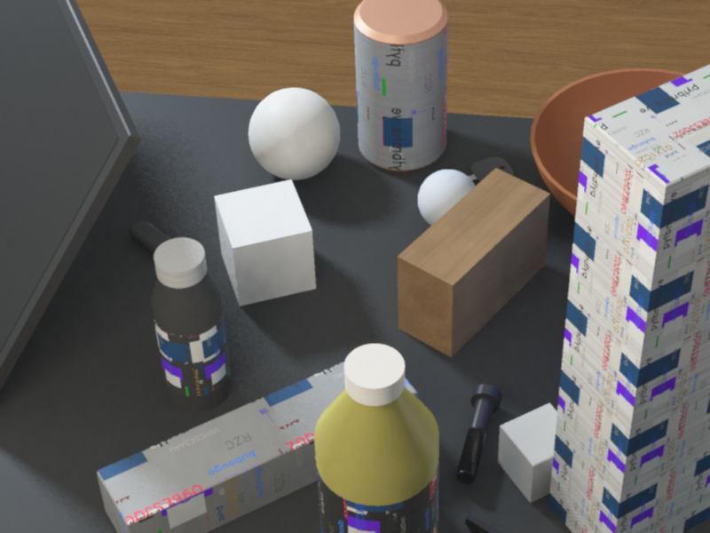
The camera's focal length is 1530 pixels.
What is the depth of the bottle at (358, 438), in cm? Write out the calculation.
Physical size ≈ 6.4 cm
Opposite edges: (314, 438), (438, 438)
Size in the image = 438 − 314 = 124 px
Distance = focal length × physical size / size in the image = 1530 × 6.4 / 124 = 79.0 cm
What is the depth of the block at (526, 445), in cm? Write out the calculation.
Physical size ≈ 4.8 cm
Opposite edges: (522, 492), (529, 413)
Size in the image = √((529 − 522)² + (492 − 413)²) = 79 px
Distance = focal length × physical size / size in the image = 1530 × 4.8 / 79 = 93.0 cm
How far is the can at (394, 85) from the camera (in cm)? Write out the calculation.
Physical size ≈ 6.4 cm
Opposite edges: (357, 85), (446, 85)
Size in the image = 446 − 357 = 89 px
Distance = focal length × physical size / size in the image = 1530 × 6.4 / 89 = 110.0 cm
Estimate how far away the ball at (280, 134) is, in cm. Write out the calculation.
Physical size ≈ 6.5 cm
Opposite edges: (248, 134), (339, 134)
Size in the image = 339 − 248 = 91 px
Distance = focal length × physical size / size in the image = 1530 × 6.5 / 91 = 109.3 cm
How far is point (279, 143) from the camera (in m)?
1.084
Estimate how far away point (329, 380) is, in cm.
93.2
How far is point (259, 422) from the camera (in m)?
0.910
